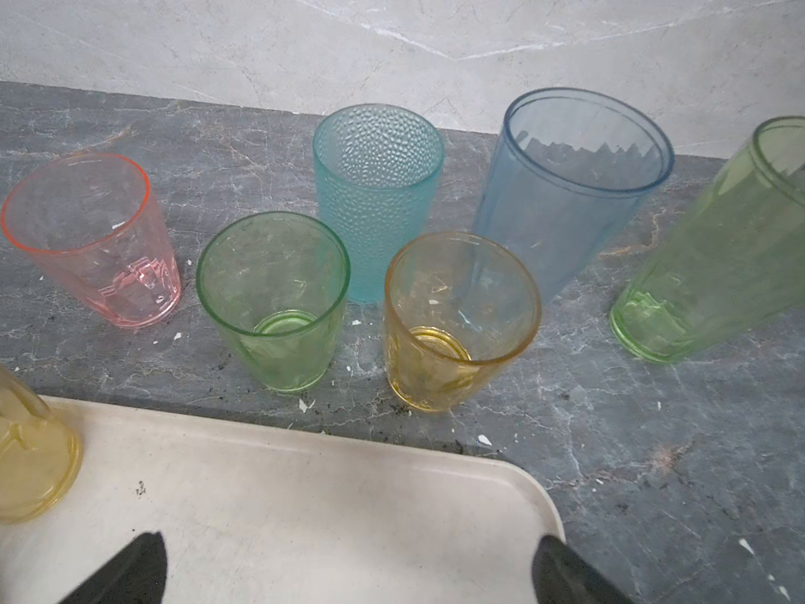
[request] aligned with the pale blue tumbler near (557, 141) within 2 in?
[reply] nope
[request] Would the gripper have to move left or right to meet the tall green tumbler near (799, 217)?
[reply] right
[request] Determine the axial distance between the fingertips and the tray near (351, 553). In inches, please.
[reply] about 3.1 in
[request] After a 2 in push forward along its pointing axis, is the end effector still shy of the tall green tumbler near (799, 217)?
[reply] yep
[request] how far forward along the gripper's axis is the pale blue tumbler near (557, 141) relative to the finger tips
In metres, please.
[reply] about 0.186 m
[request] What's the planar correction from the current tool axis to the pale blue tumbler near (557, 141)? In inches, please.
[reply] 4.7 in right, 3.4 in up
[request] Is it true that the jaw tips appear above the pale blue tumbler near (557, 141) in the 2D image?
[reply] nope
